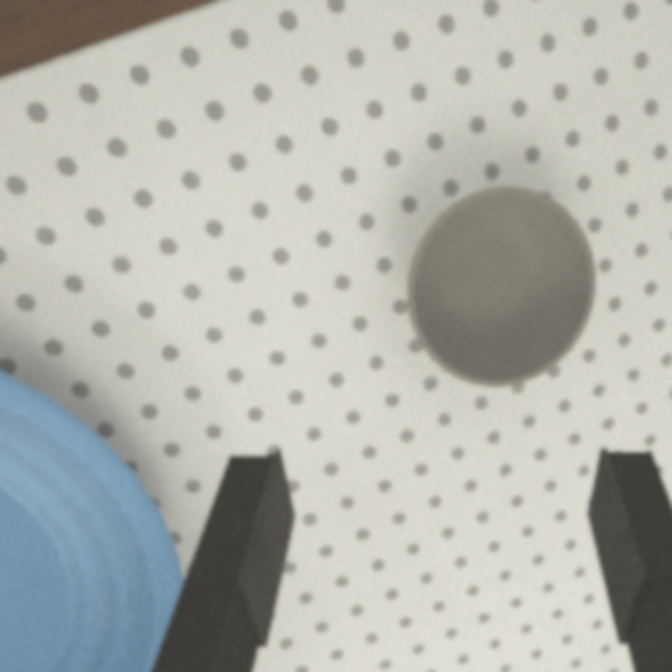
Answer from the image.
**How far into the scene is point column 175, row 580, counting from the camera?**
306 mm

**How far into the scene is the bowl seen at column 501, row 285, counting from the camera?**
307 mm

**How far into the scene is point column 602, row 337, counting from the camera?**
320 mm

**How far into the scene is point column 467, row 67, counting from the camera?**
291 mm

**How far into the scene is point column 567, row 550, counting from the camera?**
345 mm

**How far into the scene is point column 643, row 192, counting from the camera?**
307 mm

